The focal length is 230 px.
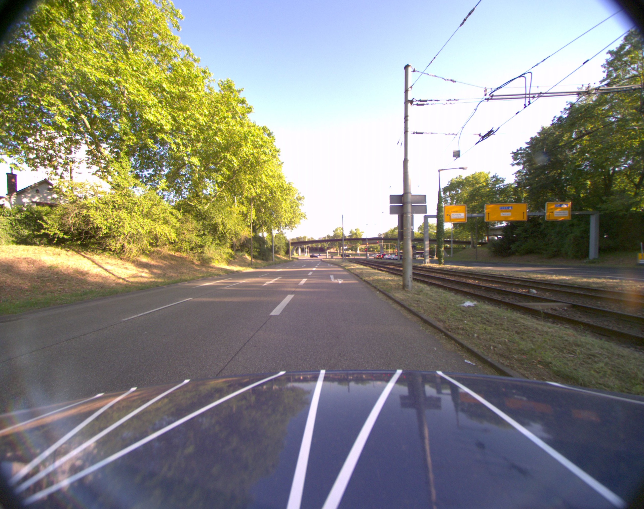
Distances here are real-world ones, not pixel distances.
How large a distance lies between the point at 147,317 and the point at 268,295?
13.3 feet

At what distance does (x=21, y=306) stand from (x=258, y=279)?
412 inches

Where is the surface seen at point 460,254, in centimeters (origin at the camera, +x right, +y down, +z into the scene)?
(3357, -71, 5536)

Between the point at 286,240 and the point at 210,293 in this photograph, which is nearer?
the point at 210,293

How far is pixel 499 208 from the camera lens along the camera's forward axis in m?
25.6

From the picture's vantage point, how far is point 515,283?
11.7 m

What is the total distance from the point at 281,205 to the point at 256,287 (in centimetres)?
3284

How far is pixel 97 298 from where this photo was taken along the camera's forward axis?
9405mm

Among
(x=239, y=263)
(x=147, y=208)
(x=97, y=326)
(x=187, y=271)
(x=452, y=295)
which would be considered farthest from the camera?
(x=239, y=263)

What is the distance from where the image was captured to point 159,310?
745cm

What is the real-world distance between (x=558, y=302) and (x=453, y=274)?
9.61 metres

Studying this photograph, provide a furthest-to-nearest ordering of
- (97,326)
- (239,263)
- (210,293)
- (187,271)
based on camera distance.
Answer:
(239,263), (187,271), (210,293), (97,326)

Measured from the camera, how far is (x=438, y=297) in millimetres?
7546

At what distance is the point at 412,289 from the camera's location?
30.2ft

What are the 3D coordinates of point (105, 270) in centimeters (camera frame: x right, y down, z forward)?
(-1301, 82, 1350)

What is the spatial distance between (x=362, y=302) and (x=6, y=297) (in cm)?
1291

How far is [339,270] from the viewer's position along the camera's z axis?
22.9m

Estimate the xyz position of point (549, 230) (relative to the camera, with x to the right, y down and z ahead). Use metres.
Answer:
(33.55, -3.95, 33.58)

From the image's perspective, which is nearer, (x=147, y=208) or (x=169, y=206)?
(x=147, y=208)

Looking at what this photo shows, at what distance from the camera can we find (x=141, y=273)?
15.1 meters

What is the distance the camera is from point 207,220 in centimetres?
2533

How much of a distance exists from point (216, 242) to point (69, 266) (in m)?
13.8

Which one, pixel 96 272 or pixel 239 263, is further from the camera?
pixel 239 263
